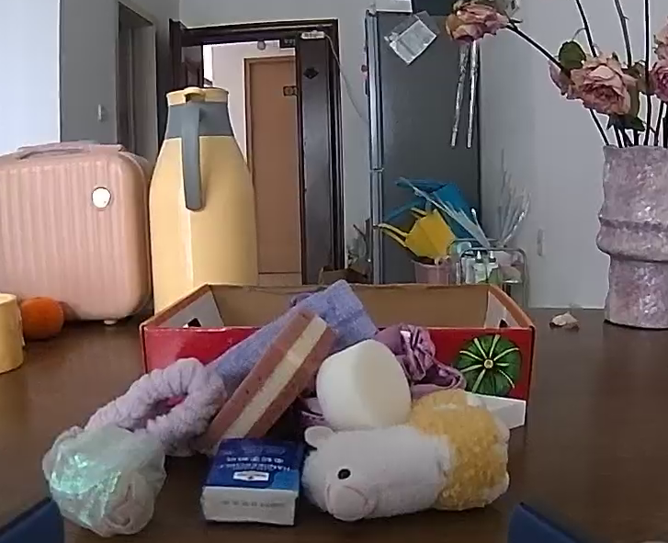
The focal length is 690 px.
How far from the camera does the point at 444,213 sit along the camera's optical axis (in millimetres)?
2980

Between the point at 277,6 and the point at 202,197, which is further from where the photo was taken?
the point at 277,6

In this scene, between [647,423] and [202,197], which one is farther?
[202,197]

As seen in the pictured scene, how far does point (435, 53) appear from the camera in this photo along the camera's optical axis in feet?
10.898

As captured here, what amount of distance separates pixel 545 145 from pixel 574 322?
142.8 centimetres

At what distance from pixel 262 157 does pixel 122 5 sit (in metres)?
1.896

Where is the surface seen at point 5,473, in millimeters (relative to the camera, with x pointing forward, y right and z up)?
(427, -231, -139)

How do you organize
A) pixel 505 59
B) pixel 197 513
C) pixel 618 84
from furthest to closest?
pixel 505 59, pixel 618 84, pixel 197 513

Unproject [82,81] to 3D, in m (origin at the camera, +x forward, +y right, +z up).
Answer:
(3.236, -1.262, 0.993)

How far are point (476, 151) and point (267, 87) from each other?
2.443 meters

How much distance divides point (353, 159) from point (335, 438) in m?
4.760

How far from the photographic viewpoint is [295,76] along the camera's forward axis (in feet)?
17.253

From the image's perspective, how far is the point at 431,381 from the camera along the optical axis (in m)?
0.477

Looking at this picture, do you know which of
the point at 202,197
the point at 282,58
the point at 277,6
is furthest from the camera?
the point at 282,58

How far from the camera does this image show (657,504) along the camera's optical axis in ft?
1.216

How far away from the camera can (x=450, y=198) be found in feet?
9.819

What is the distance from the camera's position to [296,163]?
536.3 centimetres

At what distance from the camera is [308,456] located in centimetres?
38.8

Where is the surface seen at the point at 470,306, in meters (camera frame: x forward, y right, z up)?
(0.772, 0.156, -0.038)

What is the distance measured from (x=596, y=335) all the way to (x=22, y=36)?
3.006 meters

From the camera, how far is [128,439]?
1.189 feet

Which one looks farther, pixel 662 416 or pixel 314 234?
pixel 314 234

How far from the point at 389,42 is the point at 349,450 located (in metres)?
3.228
